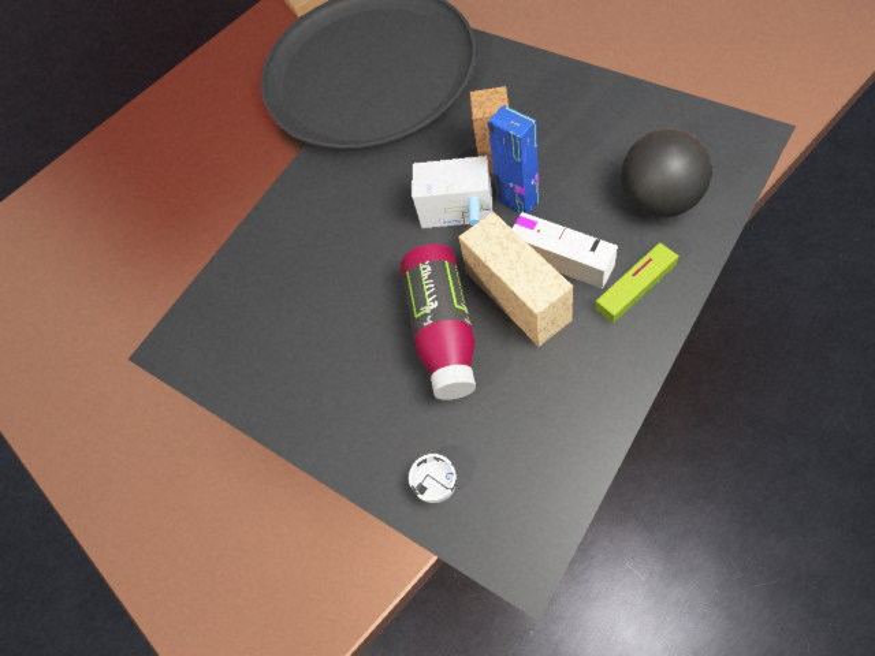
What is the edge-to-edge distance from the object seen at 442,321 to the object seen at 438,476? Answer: 41 mm
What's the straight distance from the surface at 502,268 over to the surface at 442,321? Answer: 57 mm
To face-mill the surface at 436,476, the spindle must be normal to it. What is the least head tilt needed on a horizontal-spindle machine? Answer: 90 deg
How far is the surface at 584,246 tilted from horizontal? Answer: 0 deg
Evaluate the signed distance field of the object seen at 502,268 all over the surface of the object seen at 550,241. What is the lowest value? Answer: 4 mm
